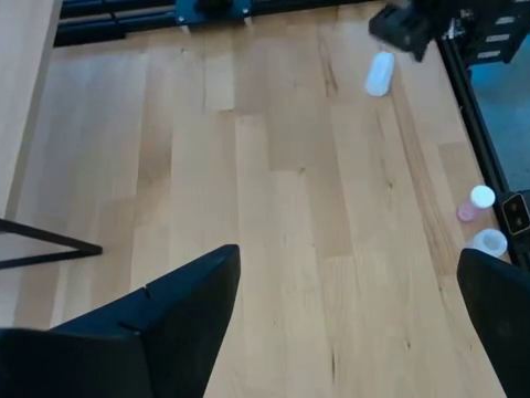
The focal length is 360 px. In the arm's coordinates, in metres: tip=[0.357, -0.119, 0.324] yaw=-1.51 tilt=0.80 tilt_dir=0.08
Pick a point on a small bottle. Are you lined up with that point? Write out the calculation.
Small bottle: at (483, 197)
Going straight down, the gripper lands at: (336, 345)
Error right in the picture ≈ 0.169 m
Error up in the picture ≈ 0.150 m
Picture right, in the arm's axes = (cos(yaw), sin(yaw)) = (cos(-1.51), sin(-1.51)) = (0.061, -0.998)
Picture up, in the arm's axes = (-sin(yaw), cos(yaw)) = (0.998, 0.061)
Move = error right · picture right + error up · picture up = 0.169 · (0.061, -0.998) + 0.150 · (0.998, 0.061) = (0.160, -0.160) m
Target = tip + move = (0.357, -0.119) + (0.160, -0.160) = (0.517, -0.279) m
Length of the move = √(0.160² + (-0.160)²) = 0.226 m
Lined up (within 0.02 m)? 0.226 ≥ 0.02, so no
